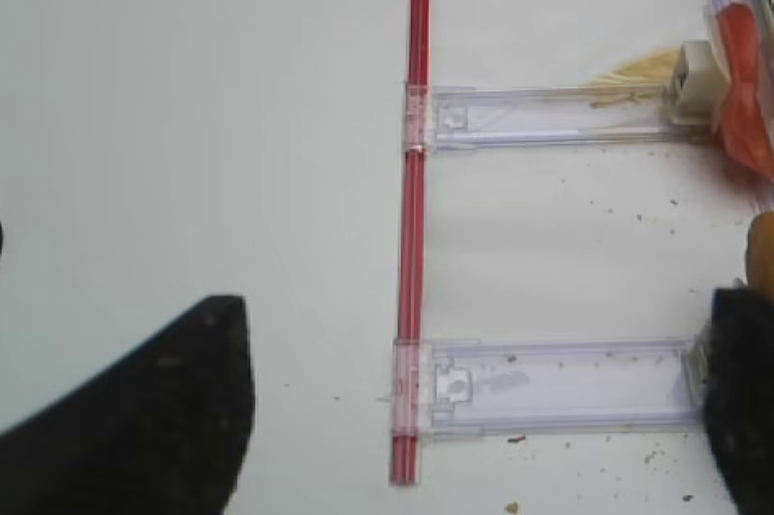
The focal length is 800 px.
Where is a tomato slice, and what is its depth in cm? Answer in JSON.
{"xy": [747, 111], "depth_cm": 35.1}
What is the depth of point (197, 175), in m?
0.397
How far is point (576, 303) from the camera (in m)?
0.352
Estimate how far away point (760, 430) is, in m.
0.101
